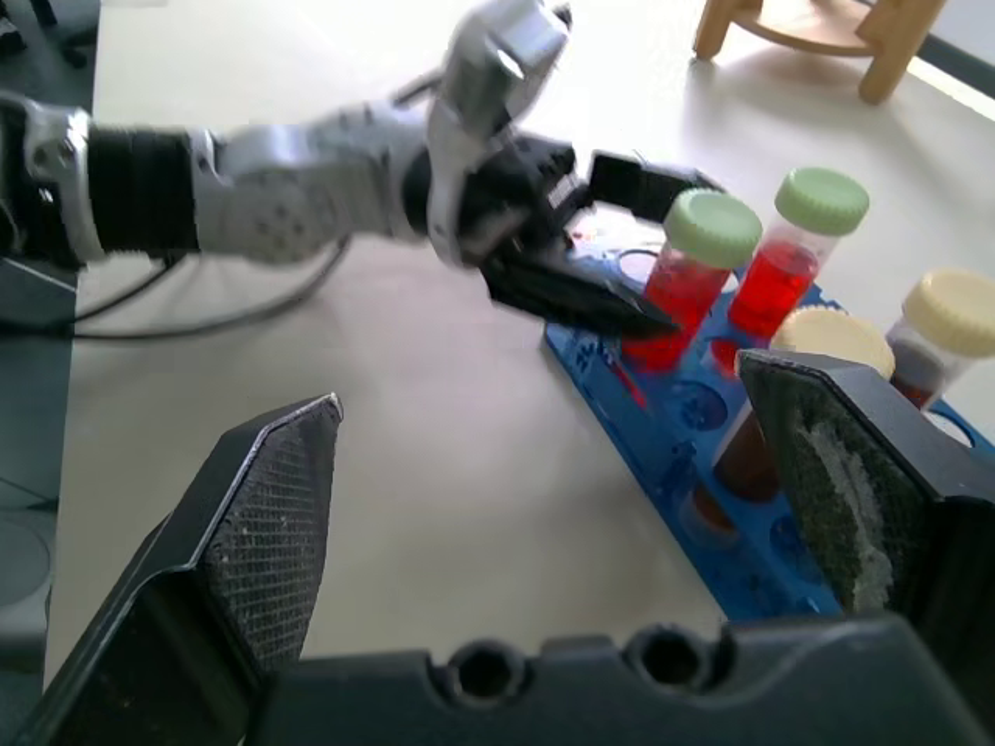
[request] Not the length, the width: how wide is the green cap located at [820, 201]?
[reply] 0.032 m.
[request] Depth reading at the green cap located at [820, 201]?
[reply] 0.232 m.
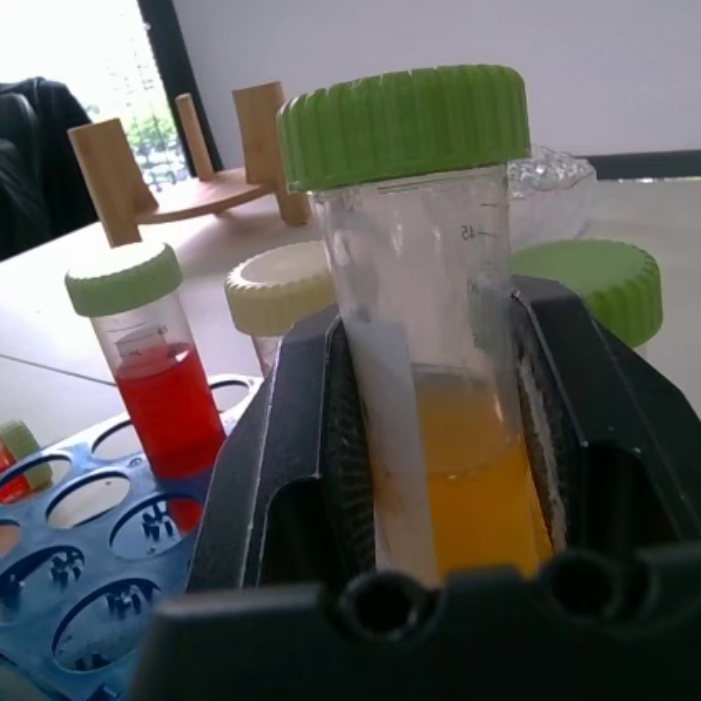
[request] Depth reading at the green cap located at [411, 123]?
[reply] 0.074 m.
